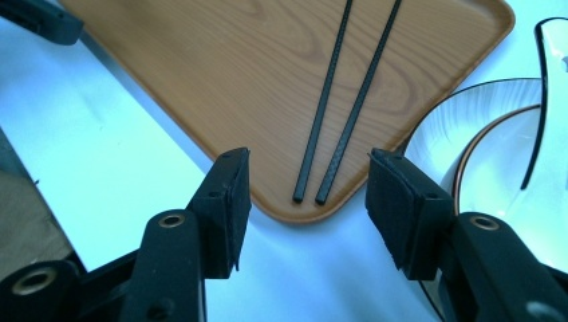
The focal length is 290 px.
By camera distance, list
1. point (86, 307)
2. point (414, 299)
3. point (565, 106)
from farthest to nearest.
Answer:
point (414, 299) > point (565, 106) > point (86, 307)

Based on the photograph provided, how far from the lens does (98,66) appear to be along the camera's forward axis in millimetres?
243

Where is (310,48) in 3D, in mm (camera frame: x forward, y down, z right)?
(237, -92, 22)

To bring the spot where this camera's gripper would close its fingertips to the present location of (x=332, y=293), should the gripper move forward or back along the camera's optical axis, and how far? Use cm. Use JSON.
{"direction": "forward", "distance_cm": 4.5}

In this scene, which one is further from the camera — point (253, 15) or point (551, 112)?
point (253, 15)

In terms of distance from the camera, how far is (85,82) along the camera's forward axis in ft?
0.773

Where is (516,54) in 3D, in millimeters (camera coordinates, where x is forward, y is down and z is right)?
(229, -85, 186)

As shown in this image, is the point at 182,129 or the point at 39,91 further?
the point at 39,91

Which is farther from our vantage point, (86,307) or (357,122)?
(357,122)

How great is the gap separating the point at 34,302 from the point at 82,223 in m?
0.155

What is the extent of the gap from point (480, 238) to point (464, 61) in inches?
8.29

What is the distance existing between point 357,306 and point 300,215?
5.7cm

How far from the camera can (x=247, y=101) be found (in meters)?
0.217

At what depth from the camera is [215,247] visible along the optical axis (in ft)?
0.250

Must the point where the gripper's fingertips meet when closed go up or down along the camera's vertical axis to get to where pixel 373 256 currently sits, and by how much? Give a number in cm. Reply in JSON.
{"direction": "down", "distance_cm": 4.6}

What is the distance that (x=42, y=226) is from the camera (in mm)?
186

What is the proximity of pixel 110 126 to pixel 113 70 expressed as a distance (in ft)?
0.188

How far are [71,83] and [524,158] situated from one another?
0.303m

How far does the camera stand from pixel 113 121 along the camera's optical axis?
0.216 metres

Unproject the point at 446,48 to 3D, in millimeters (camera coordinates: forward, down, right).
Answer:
(231, -90, 131)

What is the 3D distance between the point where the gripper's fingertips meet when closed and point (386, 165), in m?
0.032

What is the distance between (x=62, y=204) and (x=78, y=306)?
16.4 cm

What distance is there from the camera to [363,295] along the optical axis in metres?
0.156

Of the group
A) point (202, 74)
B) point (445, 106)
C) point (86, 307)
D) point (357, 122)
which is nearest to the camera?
point (86, 307)

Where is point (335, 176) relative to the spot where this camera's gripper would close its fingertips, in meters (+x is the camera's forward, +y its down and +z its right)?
(0.073, 0.001, 0.025)

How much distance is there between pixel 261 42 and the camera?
0.800 ft

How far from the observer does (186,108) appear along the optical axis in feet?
0.709
